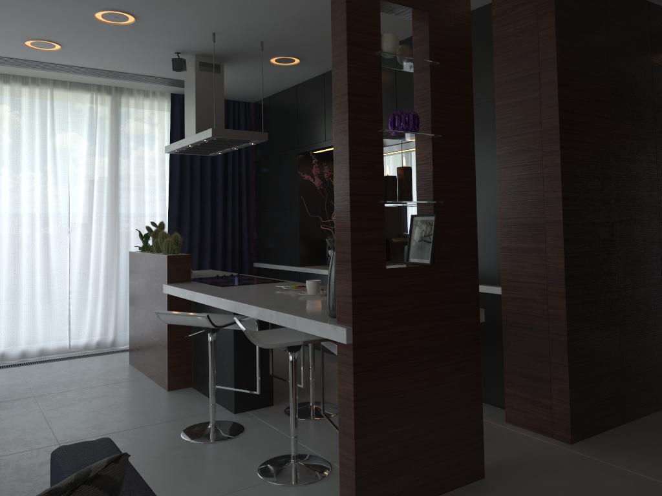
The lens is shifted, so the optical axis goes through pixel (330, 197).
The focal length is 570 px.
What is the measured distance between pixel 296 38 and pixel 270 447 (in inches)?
110

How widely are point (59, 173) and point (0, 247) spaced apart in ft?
2.73

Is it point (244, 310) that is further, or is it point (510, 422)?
point (510, 422)

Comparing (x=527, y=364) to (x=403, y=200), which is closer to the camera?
(x=403, y=200)

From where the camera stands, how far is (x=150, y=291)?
4.43 metres

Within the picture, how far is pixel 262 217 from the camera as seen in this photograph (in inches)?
244

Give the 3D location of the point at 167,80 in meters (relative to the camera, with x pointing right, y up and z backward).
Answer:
(-1.53, 1.10, -5.36)

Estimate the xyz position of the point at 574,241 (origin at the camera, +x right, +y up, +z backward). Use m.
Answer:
(1.30, -0.24, -3.06)

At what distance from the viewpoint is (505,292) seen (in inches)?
131

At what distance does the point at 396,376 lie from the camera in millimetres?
2333

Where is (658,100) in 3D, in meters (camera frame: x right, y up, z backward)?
(2.09, 0.62, -3.64)

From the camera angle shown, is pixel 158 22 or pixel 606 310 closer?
pixel 606 310

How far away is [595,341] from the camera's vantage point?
3.12 m

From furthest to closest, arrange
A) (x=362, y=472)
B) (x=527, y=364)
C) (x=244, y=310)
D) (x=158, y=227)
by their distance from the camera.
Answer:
(x=158, y=227) → (x=527, y=364) → (x=244, y=310) → (x=362, y=472)

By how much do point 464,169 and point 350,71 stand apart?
2.42ft

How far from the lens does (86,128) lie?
18.1 feet

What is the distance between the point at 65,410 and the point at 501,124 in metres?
3.26

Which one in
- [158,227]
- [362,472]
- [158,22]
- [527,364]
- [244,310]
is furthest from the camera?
[158,227]

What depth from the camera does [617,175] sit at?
10.9 ft

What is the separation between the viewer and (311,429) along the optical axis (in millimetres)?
3241

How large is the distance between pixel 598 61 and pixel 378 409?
2345 mm

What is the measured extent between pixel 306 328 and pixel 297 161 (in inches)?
129

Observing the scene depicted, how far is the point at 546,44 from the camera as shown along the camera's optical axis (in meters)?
3.11
